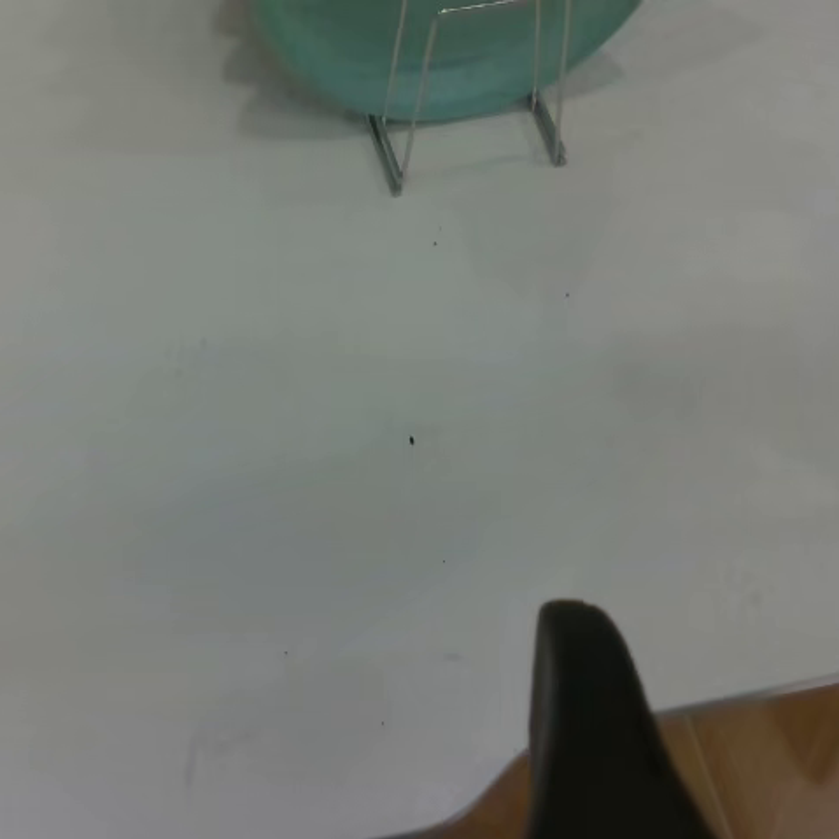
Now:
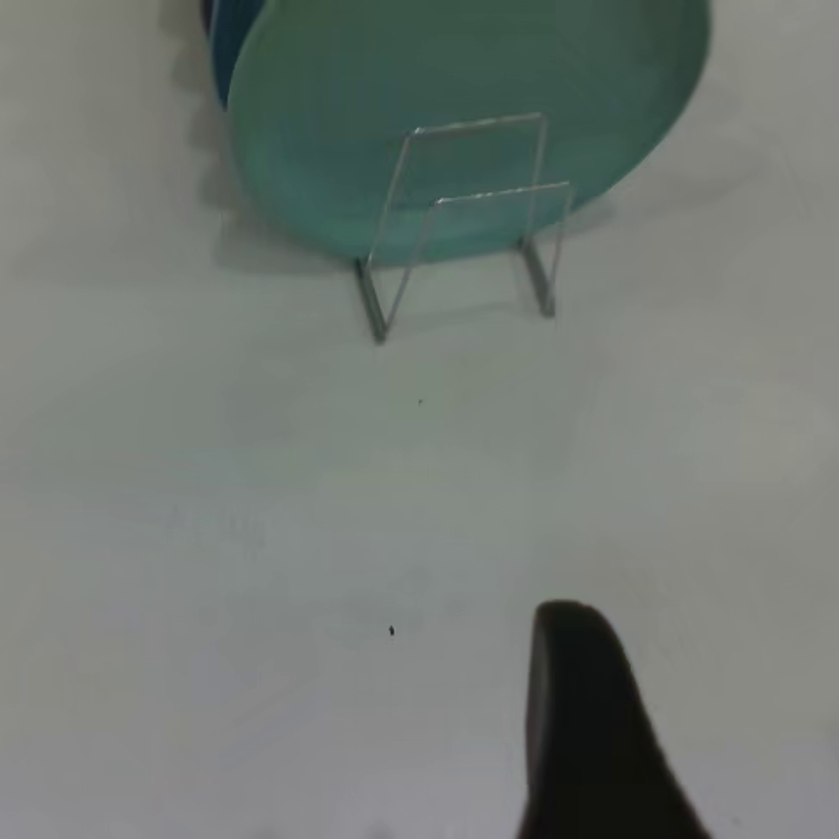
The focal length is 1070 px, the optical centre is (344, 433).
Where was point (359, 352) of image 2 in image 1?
[378, 203]
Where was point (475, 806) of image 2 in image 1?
[497, 578]
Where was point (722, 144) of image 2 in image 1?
[717, 15]
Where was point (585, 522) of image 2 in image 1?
[596, 337]
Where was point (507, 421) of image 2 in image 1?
[519, 254]
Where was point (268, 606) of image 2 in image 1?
[297, 419]
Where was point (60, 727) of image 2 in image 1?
[106, 524]
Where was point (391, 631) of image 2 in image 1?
[413, 435]
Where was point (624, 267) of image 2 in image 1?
[627, 121]
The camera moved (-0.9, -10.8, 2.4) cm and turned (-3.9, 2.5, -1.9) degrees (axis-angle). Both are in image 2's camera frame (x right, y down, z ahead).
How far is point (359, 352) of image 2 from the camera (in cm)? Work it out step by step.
Same point in image 1: (378, 203)
Lens distortion: small
With the camera's turn undone = (378, 203) rotated by (3.9, -2.5, 1.9) degrees = (340, 126)
Shift in y = 126 - 352 = -226 px
Pixels from centre = 126 - 433 = -307 px
Depth = (focal length * move down - pixels from centre * move ahead) / shift = (1070 * (-10.8) - (-307) * 2.4) / (-226) = (-11556 - (-736.8)) / (-226) = -10819.2 / (-226) = 47.9 cm
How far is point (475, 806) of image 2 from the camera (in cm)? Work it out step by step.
Same point in image 1: (497, 578)
Lens distortion: small
With the camera's turn undone = (497, 578) rotated by (3.9, -2.5, 1.9) degrees = (445, 508)
Shift in y = 508 - 806 = -298 px
Pixels from centre = 508 - 433 = 75 px
Depth = (focal length * move down - pixels from centre * move ahead) / shift = (1070 * (-10.8) - 75 * 2.4) / (-298) = (-11556 - 180) / (-298) = -11736 / (-298) = 39.4 cm
